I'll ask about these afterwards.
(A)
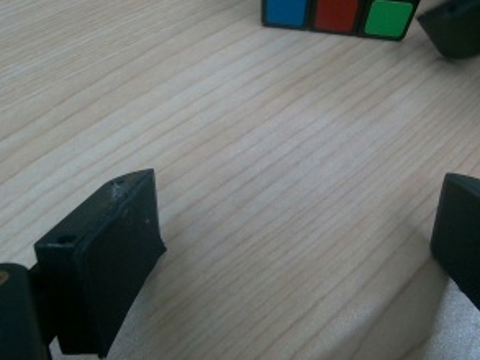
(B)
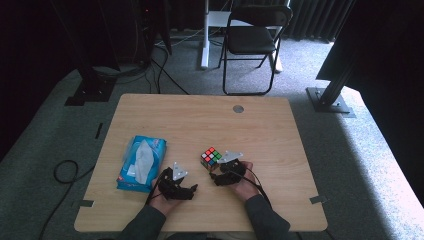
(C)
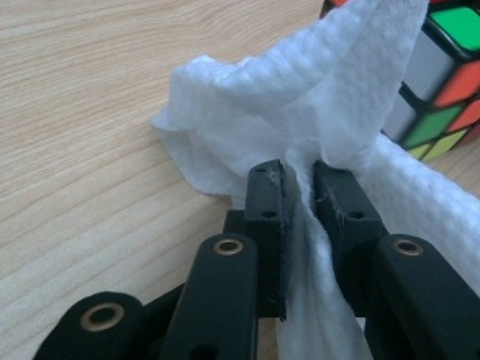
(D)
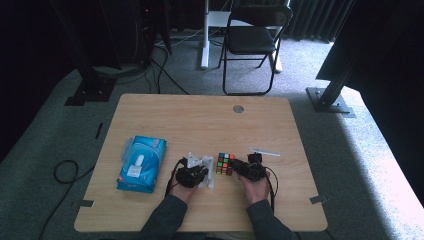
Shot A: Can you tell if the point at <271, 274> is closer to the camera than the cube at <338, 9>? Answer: yes
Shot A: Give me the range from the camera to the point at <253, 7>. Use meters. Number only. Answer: 0.147
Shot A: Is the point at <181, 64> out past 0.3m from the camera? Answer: no
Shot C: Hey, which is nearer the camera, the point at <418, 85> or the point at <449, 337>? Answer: point at <449, 337>
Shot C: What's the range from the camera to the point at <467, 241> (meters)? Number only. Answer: 0.076
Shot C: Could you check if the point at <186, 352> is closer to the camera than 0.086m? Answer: yes
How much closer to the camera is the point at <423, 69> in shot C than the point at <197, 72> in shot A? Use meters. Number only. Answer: 0.041
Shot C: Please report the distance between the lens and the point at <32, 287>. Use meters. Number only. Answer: 0.101
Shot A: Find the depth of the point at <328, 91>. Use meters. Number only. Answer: 0.125
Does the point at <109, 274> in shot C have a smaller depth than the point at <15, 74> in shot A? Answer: yes
